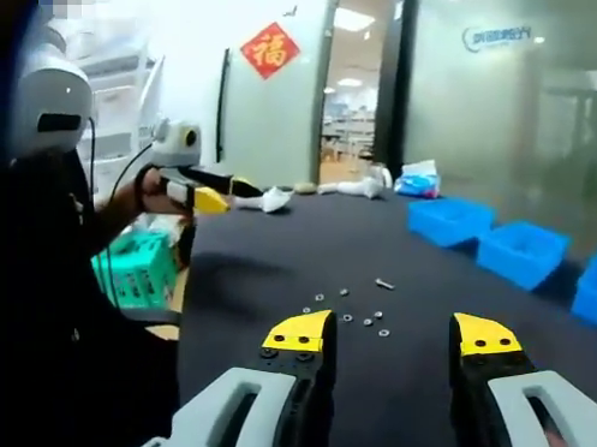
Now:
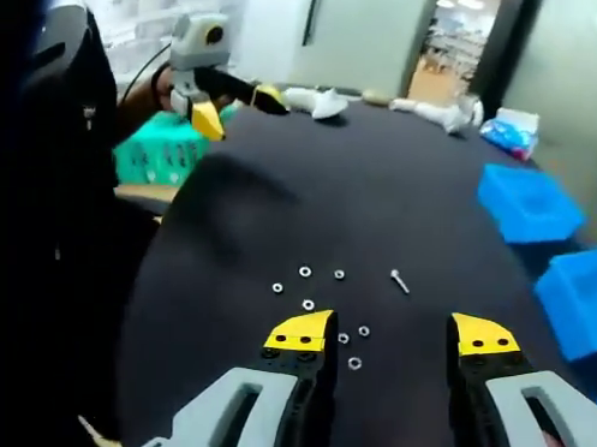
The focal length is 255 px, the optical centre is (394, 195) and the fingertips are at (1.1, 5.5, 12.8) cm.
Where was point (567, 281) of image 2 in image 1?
[500, 246]
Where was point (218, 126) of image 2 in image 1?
[223, 201]
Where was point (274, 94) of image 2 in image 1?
[248, 182]
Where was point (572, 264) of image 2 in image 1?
[498, 235]
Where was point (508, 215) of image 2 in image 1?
[437, 228]
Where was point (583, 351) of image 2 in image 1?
[539, 280]
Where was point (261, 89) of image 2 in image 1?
[236, 179]
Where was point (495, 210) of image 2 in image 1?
[426, 231]
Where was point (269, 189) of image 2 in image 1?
[256, 268]
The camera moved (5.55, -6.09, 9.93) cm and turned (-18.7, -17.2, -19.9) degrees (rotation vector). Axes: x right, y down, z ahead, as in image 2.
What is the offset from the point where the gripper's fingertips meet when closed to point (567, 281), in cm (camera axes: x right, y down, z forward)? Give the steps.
In image 1: (500, 246)
Lens distortion: too large to triangulate
Depth by eye ~ 21.4 cm
Right of the camera ~ 18.3 cm
Down from the camera ~ 9.2 cm
From the fingertips = (right, down, depth) - fingertips = (18.3, 9.2, 21.4) - (1.1, 5.5, 12.8) = (17.2, 3.7, 8.6) cm
Would the fingertips close on that exact spot? no
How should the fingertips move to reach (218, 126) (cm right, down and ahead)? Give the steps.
In image 1: (223, 201)
Lens distortion: significant, but it mostly cancels in the depth
With the camera's turn undone = (223, 201) rotated by (18.7, 17.2, 19.9) degrees = (330, 78)
Shift in x = 330 - 218 = 112 px
Pixels from centre = 330 - 394 = -64 px
Depth = (focal length * move right - pixels from centre * move ahead) / shift = (255 * 5.55 - (-64) * 9.93) / 112 = (1415.25 - (-635.52)) / 112 = 2050.77 / 112 = 18.3 cm
Right of the camera ~ -15.9 cm
Down from the camera ~ -6.2 cm
From the fingertips = (right, down, depth) - fingertips = (-15.9, -6.2, 18.3) - (1.1, 5.5, 12.8) = (-17.0, -11.7, 5.5) cm
Would the fingertips close on that exact spot? no
